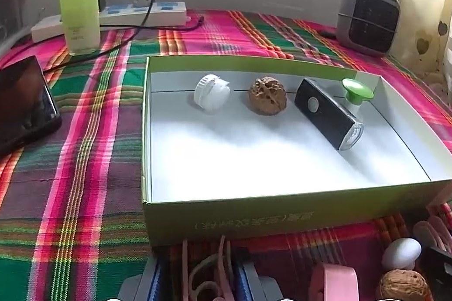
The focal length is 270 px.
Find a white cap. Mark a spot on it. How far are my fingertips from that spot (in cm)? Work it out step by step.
Where the fingertips would meet: pixel (198, 256), depth ≈ 13.1 cm
White cap: pixel (211, 93), depth ≈ 18.7 cm
Forward = object depth - fingertip depth = 18.7 - 13.1 = 5.6 cm
Right of the fingertips ≈ 0.9 cm
Down from the fingertips ≈ -10.2 cm
Total distance = sqrt(forward^2 + right^2 + down^2) = sqrt(5.6^2 + 0.9^2 + (-10.2)^2) = 11.7 cm
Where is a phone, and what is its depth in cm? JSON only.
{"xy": [18, 106], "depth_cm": 19.1}
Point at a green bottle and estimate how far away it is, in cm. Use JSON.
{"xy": [78, 0], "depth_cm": 23.0}
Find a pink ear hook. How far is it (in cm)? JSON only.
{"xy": [208, 300], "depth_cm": 11.7}
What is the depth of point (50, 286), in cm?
11.4
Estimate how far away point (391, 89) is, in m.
0.211
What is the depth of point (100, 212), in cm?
14.3
